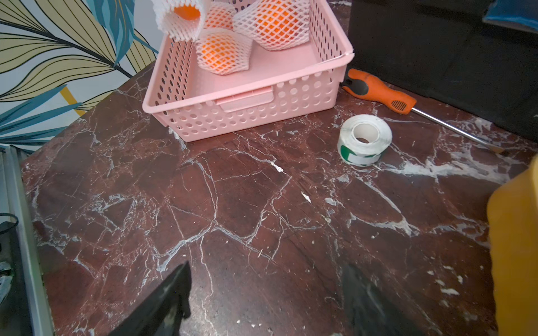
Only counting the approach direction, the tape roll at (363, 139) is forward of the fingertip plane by 0.154 m.
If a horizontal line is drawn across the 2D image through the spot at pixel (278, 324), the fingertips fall above it.
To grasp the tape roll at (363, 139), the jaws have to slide right.
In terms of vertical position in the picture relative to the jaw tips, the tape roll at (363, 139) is further up.
